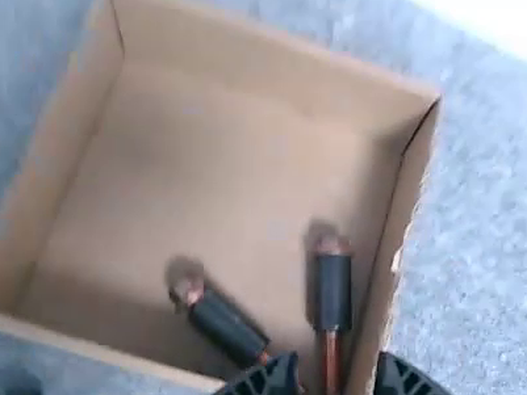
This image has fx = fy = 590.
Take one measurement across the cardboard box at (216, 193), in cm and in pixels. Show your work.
Physical size ≈ 14.7 cm
Opposite edges: (156, 374), (271, 31)
Apparent size = √((271 - 156)² + (374 - 31)²) = 362 px
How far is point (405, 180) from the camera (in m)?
0.28
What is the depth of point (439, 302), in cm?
29.2
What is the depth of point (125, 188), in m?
0.28
